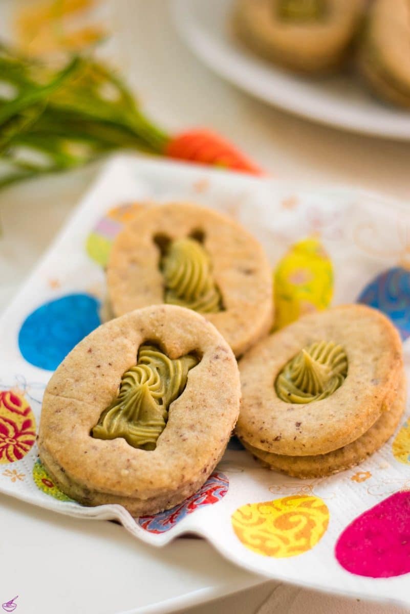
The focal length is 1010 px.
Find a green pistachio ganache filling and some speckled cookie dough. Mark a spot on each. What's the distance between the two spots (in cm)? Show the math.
Green pistachio ganache filling: at (144, 399), depth ≈ 26.9 cm
Speckled cookie dough: at (150, 424), depth ≈ 27.0 cm
Offset across the image ≈ 0.7 cm
Depth offset = 27.0 − 26.9 = 0.1 cm
Straight-line distance = √(offset across the image² + depth offset²) = √(0.7² + 0.1²) = 0.7 cm
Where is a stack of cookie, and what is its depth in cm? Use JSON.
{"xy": [322, 392], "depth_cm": 28.6}
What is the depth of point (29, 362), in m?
0.301
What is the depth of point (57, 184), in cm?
41.4
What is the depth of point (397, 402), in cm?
28.5
